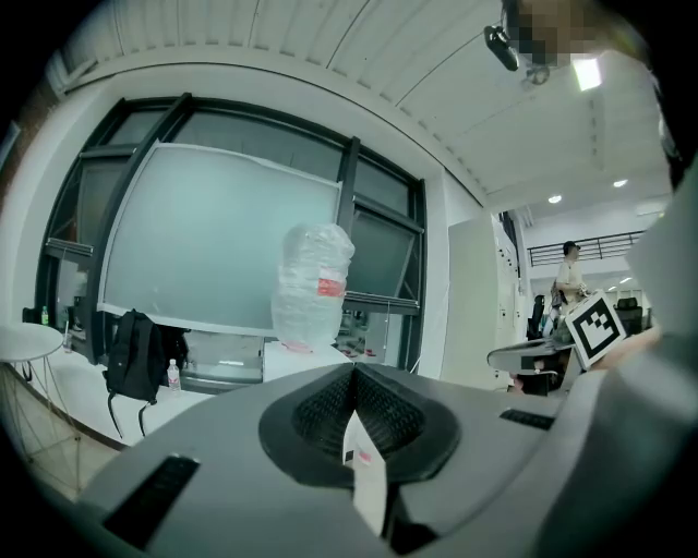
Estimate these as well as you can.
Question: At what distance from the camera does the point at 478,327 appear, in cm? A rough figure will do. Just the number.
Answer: 102

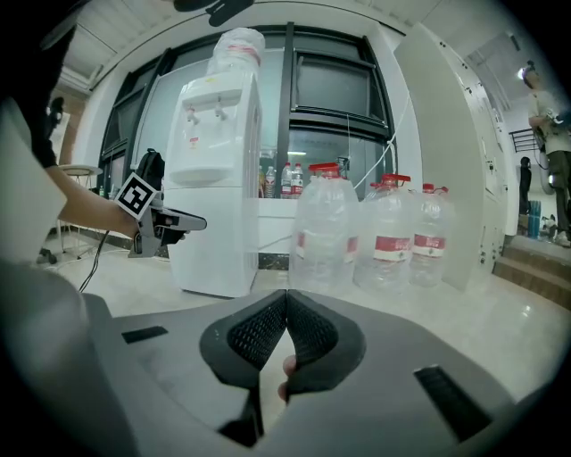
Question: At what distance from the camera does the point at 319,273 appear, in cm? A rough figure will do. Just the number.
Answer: 45

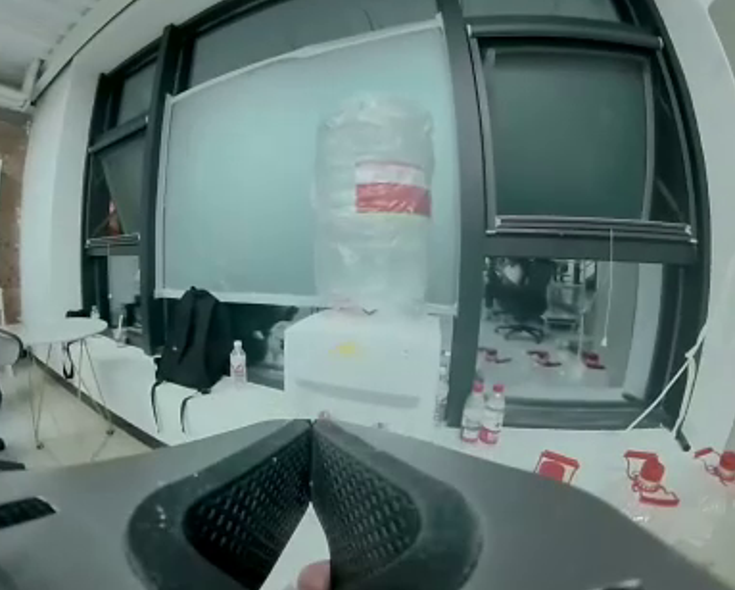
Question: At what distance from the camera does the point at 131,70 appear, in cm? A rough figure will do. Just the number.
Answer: 143

